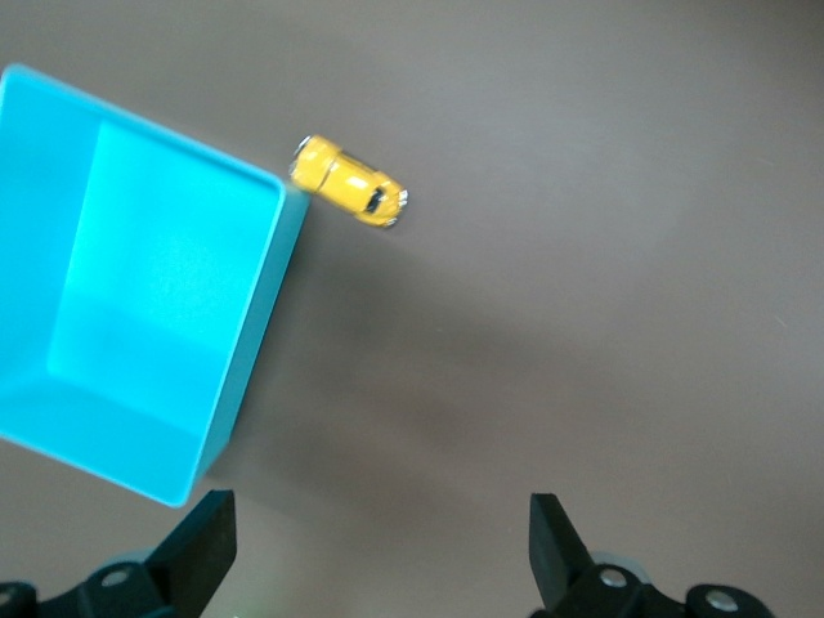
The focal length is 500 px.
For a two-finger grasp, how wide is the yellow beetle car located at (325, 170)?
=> Roughly 45 millimeters.
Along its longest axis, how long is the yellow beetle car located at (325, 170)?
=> around 113 millimeters
